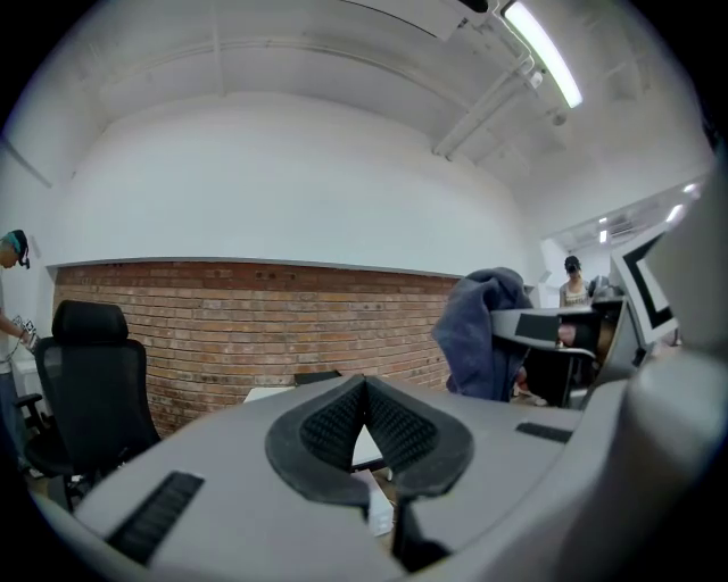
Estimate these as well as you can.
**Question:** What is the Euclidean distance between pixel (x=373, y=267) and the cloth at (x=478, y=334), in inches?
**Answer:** 35.4 inches

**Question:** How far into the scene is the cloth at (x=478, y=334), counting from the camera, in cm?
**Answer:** 13.2 centimeters

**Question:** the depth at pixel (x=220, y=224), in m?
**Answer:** 0.717 meters

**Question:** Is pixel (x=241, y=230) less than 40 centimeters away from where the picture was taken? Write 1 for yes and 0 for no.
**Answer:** 0

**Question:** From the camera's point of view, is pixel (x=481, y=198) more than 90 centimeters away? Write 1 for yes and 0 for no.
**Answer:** 1

